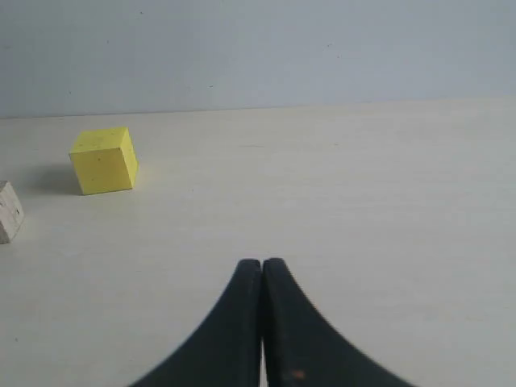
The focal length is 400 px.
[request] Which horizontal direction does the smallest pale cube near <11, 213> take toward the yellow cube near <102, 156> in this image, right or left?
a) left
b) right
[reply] b) right
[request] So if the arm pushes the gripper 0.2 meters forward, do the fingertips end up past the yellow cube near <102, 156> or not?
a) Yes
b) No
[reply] b) No
